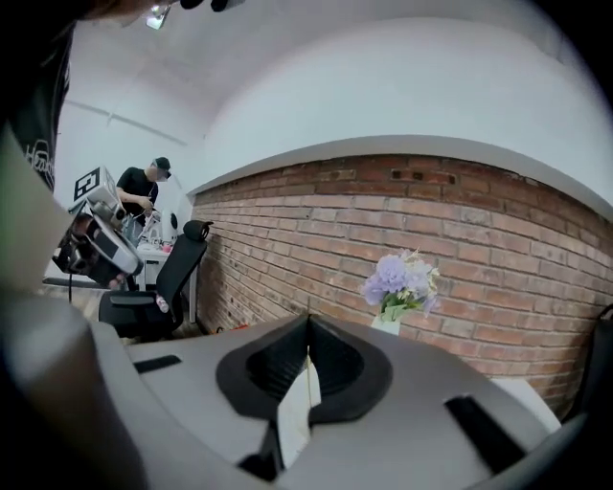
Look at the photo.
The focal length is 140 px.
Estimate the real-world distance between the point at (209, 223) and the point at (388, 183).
about 114.0 centimeters
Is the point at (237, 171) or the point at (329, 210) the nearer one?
the point at (329, 210)
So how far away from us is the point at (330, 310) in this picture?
about 51.8 centimeters
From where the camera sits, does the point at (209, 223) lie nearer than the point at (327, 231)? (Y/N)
N
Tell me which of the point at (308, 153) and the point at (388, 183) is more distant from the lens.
the point at (308, 153)
